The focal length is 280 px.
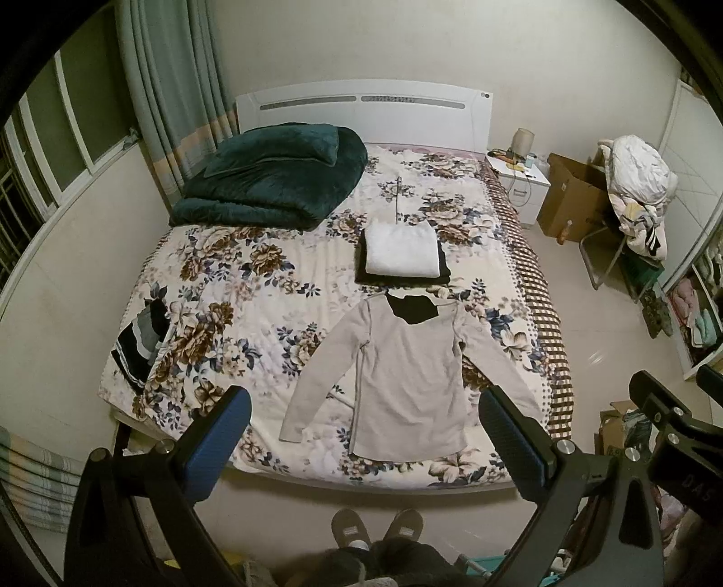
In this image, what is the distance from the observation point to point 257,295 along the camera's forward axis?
2.824 ft

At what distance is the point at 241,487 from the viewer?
0.847m

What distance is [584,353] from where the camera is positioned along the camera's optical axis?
1178mm

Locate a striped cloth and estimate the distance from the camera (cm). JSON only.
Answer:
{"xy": [140, 343], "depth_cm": 68.2}

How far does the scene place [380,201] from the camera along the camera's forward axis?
1.149 metres

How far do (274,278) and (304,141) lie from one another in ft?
2.317

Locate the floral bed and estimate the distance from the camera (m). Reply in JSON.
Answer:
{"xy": [253, 289], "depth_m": 0.873}

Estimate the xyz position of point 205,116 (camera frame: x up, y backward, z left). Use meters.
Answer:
(1.170, -1.213, 0.968)

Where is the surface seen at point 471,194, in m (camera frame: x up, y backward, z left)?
(0.534, -1.190, -0.529)

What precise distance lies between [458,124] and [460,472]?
1835 millimetres

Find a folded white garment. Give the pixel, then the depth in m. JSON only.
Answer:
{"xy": [401, 251], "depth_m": 0.829}

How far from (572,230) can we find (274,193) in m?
2.023

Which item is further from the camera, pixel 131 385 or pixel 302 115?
pixel 302 115

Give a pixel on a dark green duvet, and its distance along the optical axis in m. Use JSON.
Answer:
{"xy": [271, 181], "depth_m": 1.011}

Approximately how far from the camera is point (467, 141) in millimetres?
1502

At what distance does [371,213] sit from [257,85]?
1.339 meters

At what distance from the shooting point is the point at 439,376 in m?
0.676

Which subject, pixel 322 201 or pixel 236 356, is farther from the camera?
pixel 322 201

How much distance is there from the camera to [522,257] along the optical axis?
93.1 centimetres

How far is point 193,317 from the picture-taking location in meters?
0.810

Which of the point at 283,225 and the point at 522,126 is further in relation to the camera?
the point at 522,126
